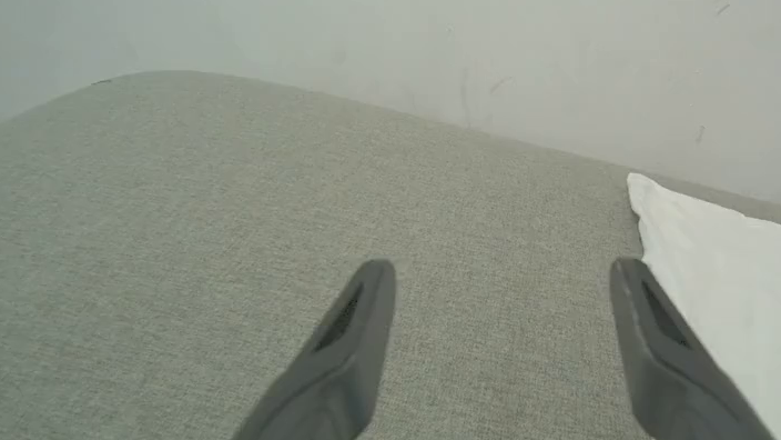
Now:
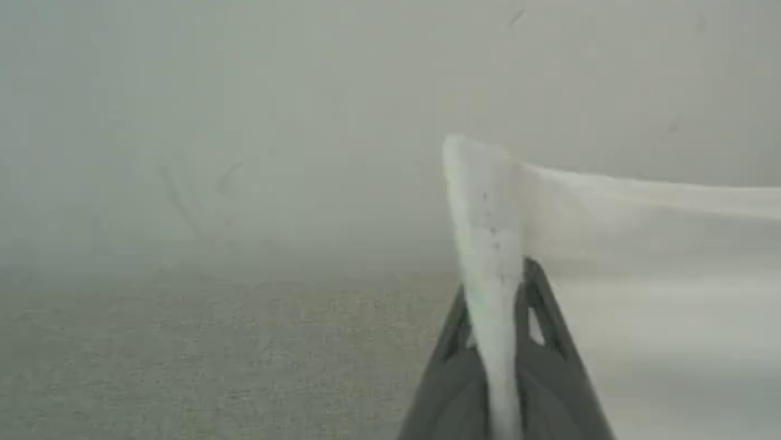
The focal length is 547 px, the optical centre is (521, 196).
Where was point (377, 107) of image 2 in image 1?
[581, 37]
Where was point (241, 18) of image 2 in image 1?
out of view
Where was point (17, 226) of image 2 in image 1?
[331, 82]
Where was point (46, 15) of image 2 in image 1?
out of view
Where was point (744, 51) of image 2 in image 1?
out of view
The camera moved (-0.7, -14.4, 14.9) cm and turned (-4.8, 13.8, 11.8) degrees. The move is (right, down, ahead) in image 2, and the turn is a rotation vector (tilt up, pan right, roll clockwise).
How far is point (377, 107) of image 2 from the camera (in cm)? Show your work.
Match in image 1: (581, 37)
Lens distortion: small
With the camera's turn undone = (581, 37) rotated by (4.8, -13.8, -11.8) degrees = (409, -11)
Disparity in y = -11 - 107 = -118 px
Pixels from centre = -11 - 196 = -207 px
Depth = (focal length × move down - pixels from centre × move ahead) / disparity = (547 × (-14.4) - (-207) × 14.9) / (-118) = (-7876.8 - (-3084.3)) / (-118) = -4792.5 / (-118) = 40.6 cm
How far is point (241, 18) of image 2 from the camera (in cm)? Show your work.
Match in image 1: out of view, so can't triangulate
Estimated depth ≈ 34.9 cm
